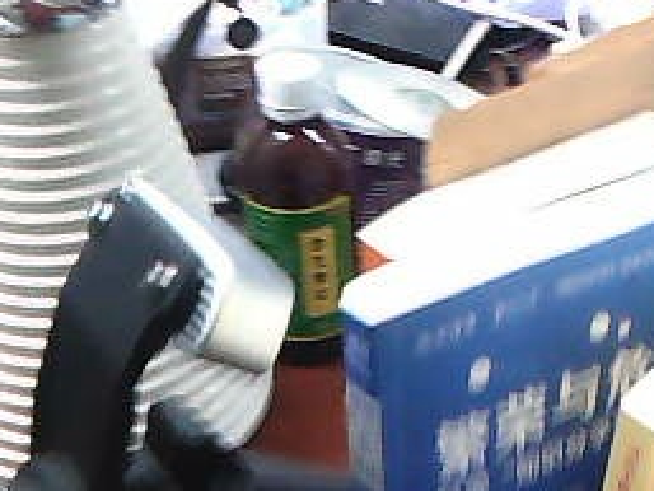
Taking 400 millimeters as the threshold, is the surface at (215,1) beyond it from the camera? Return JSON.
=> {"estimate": true}
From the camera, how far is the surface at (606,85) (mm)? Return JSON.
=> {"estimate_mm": 412}
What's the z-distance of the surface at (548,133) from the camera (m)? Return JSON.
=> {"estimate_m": 0.405}
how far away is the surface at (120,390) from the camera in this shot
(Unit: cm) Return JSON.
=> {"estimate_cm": 26.5}
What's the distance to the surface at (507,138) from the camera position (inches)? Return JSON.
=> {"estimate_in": 15.6}
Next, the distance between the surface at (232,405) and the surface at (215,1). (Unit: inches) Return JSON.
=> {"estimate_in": 9.0}
